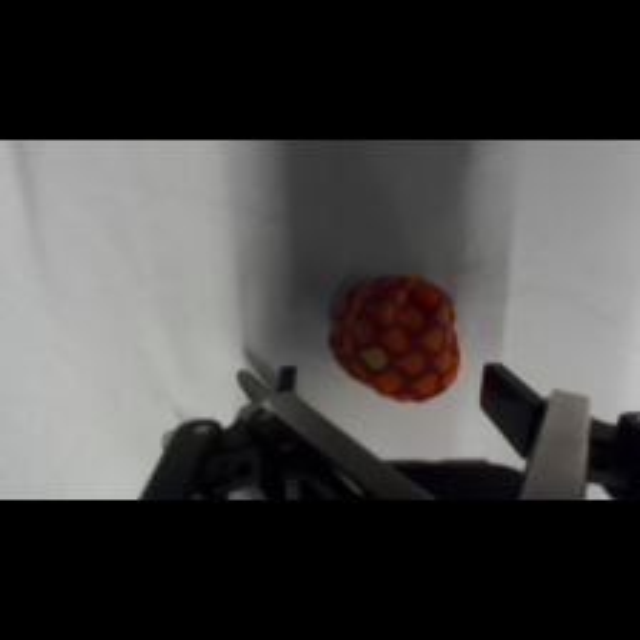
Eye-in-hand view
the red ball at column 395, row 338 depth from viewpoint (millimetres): 156
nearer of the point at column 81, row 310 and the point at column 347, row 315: point at column 347, row 315
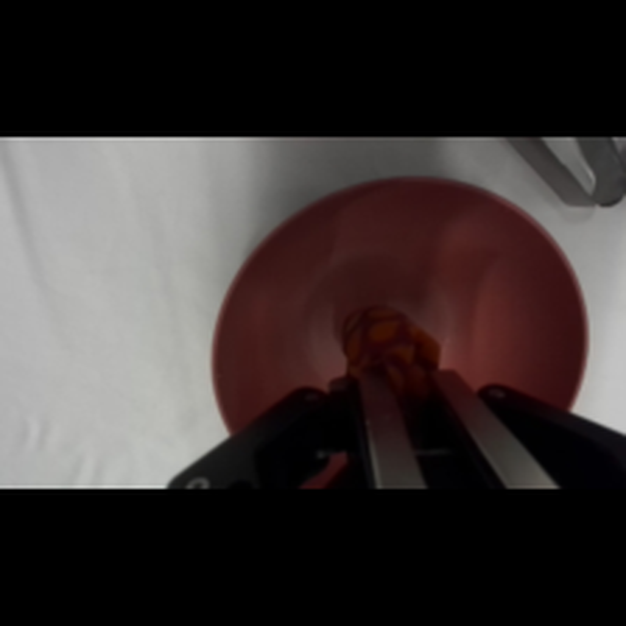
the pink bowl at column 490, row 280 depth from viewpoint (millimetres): 186
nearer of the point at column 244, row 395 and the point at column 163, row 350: point at column 244, row 395
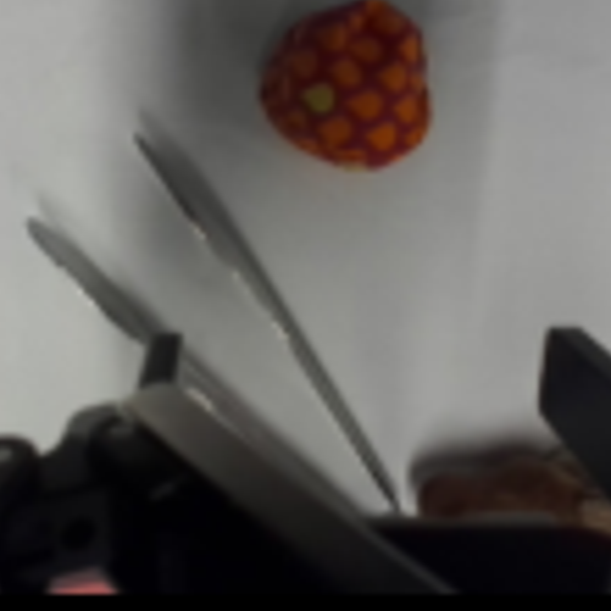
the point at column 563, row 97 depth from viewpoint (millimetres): 310
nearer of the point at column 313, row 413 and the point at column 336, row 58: point at column 336, row 58
